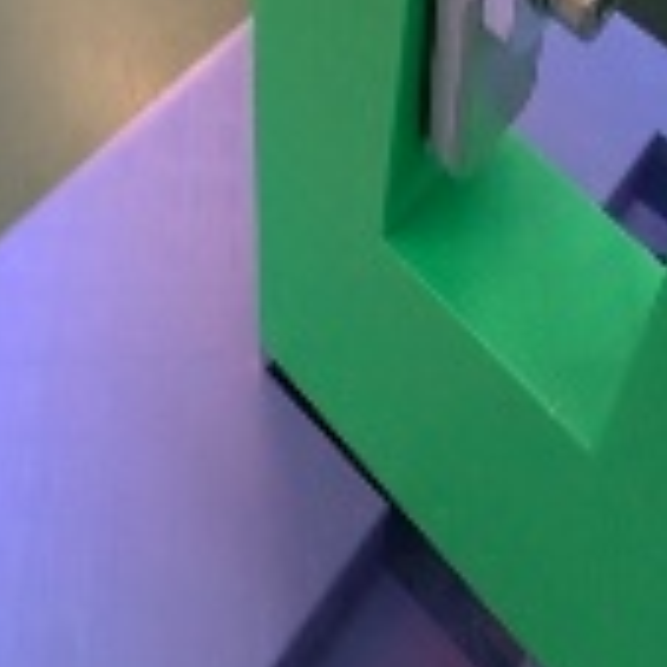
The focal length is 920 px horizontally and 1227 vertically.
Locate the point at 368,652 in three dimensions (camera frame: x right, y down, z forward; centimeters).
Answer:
(0.7, 4.9, 19.5)

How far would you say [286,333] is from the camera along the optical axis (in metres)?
0.185

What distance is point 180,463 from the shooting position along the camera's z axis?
190mm

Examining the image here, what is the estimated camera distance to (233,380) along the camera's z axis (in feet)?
0.652

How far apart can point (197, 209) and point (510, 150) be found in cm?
8.8

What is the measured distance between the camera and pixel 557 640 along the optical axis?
165mm

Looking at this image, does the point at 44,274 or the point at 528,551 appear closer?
the point at 528,551

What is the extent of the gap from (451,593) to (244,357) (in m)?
0.058

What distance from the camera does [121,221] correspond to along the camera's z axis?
21.5 centimetres

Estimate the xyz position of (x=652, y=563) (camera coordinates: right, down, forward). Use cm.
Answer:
(4.6, 2.5, 13.4)

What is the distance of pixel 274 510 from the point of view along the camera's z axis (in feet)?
0.613

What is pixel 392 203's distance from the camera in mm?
142

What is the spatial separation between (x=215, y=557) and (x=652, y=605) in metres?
0.082

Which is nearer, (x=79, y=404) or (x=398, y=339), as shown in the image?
(x=398, y=339)

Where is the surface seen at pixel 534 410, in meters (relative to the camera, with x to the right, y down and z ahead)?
(0.030, 0.008, 0.137)

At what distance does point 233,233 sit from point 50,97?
0.121 m

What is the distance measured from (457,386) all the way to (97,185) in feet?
0.358

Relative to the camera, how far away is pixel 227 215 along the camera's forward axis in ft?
0.715

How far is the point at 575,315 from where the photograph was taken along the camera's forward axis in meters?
0.141

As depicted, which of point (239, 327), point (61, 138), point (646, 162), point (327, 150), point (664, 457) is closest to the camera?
point (664, 457)

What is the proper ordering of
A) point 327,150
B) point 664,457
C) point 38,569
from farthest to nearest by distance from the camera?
point 38,569, point 327,150, point 664,457

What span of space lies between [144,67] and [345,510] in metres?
0.171

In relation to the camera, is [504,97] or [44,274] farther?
[44,274]
